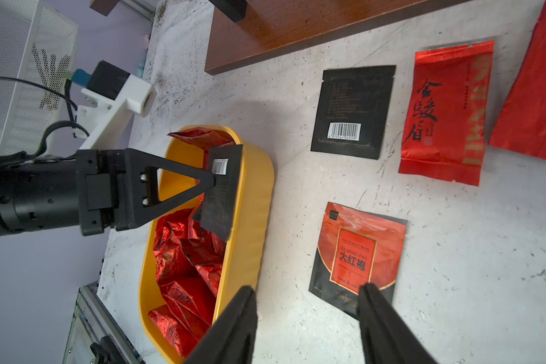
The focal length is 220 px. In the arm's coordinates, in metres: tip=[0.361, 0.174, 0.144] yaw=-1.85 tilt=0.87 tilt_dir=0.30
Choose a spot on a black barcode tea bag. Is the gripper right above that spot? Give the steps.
Black barcode tea bag: pixel (222, 187)
Going straight down, the gripper lands at: (382, 261)
Error right in the picture: about -0.143 m
Error up in the picture: about 0.063 m
Picture right, in the arm's axes = (cos(yaw), sin(yaw)) = (cos(-1.85), sin(-1.85)) = (-0.276, -0.961)
Picture up, in the arm's axes = (-sin(yaw), cos(yaw)) = (0.961, -0.276)
Move = error right * picture right + error up * picture up = -0.143 * (-0.276, -0.961) + 0.063 * (0.961, -0.276) = (0.100, 0.120) m
Target = tip + move = (0.361, 0.174) + (0.100, 0.120) = (0.461, 0.294) m
Distance to move = sqrt(0.100^2 + 0.120^2) = 0.156 m
Lined up (within 0.02 m)? 0.156 >= 0.02, so no
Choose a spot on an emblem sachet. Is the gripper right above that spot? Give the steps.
Emblem sachet: pixel (359, 254)
Going straight down, the gripper lands at: (382, 261)
Error right in the picture: about -0.020 m
Error up in the picture: about 0.005 m
Picture right, in the arm's axes = (cos(yaw), sin(yaw)) = (cos(-1.85), sin(-1.85)) = (-0.276, -0.961)
Picture up, in the arm's axes = (-sin(yaw), cos(yaw)) = (0.961, -0.276)
Move = error right * picture right + error up * picture up = -0.020 * (-0.276, -0.961) + 0.005 * (0.961, -0.276) = (0.010, 0.018) m
Target = tip + move = (0.361, 0.174) + (0.010, 0.018) = (0.371, 0.192) m
Distance to move = sqrt(0.010^2 + 0.018^2) = 0.021 m
Lined up (within 0.02 m)? 0.021 >= 0.02, so no
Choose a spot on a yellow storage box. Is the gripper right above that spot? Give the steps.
Yellow storage box: pixel (253, 216)
Going straight down, the gripper lands at: (382, 261)
Error right in the picture: about -0.124 m
Error up in the picture: about 0.036 m
Picture right, in the arm's axes = (cos(yaw), sin(yaw)) = (cos(-1.85), sin(-1.85)) = (-0.276, -0.961)
Picture up, in the arm's axes = (-sin(yaw), cos(yaw)) = (0.961, -0.276)
Move = error right * picture right + error up * picture up = -0.124 * (-0.276, -0.961) + 0.036 * (0.961, -0.276) = (0.069, 0.109) m
Target = tip + move = (0.361, 0.174) + (0.069, 0.109) = (0.430, 0.283) m
Distance to move = sqrt(0.069^2 + 0.109^2) = 0.129 m
Lined up (within 0.02 m)? 0.129 >= 0.02, so no
